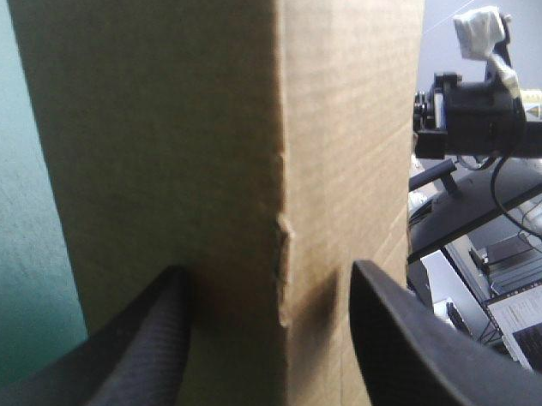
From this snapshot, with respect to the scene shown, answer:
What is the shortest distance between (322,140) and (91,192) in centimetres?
7.5

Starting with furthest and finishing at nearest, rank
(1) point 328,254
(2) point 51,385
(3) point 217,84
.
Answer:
(1) point 328,254 > (3) point 217,84 > (2) point 51,385

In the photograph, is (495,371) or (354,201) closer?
(495,371)

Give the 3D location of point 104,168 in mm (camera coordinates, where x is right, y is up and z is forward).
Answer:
(-49, 10, 124)

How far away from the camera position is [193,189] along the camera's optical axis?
0.105m

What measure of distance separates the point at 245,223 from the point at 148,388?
0.038 meters

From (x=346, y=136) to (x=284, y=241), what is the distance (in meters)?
0.041

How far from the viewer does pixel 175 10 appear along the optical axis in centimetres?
9.2

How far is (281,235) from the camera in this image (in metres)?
0.095

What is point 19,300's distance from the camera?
32.5cm

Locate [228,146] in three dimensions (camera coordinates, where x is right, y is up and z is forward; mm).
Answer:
(-10, 13, 95)

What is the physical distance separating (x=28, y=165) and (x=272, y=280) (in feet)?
1.195

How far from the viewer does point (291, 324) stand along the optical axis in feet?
0.342

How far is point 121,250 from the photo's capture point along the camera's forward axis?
0.432 feet

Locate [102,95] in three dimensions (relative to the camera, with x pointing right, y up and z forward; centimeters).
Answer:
(-4.6, 2.9, 11.5)

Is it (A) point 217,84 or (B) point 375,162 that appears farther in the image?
(B) point 375,162

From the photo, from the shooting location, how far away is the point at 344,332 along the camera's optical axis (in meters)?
0.143

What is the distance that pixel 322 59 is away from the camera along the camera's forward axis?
9.8 cm

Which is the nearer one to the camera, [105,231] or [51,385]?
[51,385]

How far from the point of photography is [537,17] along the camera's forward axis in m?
1.816

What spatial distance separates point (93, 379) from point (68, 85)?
0.088 meters

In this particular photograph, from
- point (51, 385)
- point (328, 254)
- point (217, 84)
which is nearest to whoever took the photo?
point (51, 385)

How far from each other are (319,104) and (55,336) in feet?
1.054
